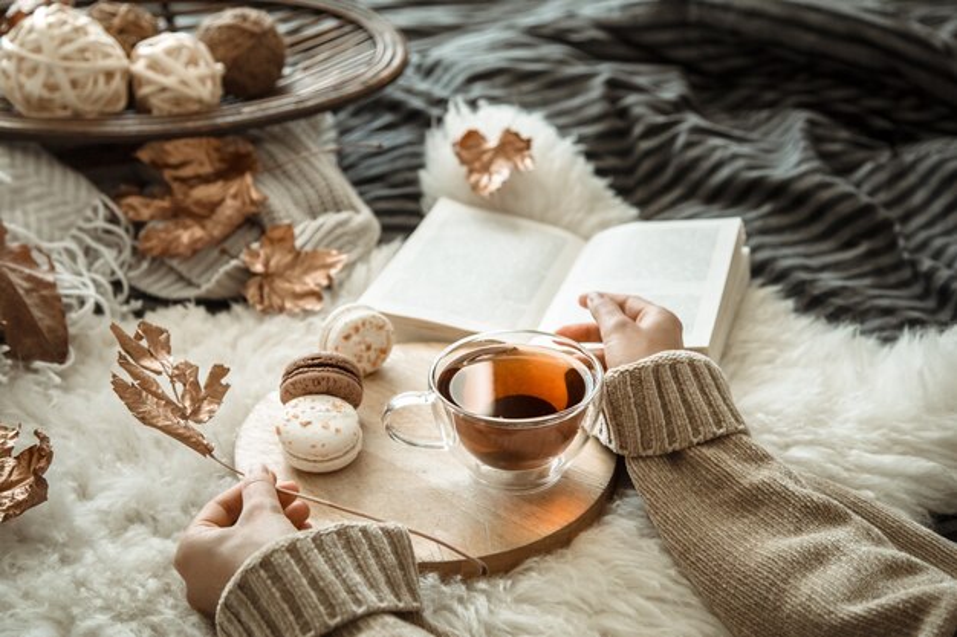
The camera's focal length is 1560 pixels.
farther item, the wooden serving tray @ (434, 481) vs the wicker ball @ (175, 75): the wicker ball
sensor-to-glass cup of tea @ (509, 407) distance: 93.4 cm
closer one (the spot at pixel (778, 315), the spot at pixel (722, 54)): the spot at pixel (778, 315)
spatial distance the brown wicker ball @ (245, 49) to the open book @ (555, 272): 29.7 cm
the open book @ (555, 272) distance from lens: 114.8 cm
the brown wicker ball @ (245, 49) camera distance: 119.6 cm
